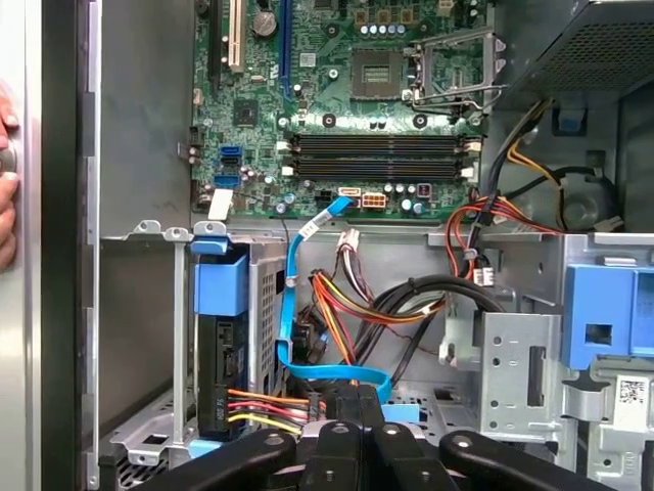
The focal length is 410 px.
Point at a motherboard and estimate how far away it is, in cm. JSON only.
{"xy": [325, 99], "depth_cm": 33.4}
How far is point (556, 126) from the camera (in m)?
0.32
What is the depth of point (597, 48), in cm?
22.3
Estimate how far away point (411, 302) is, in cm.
30.4
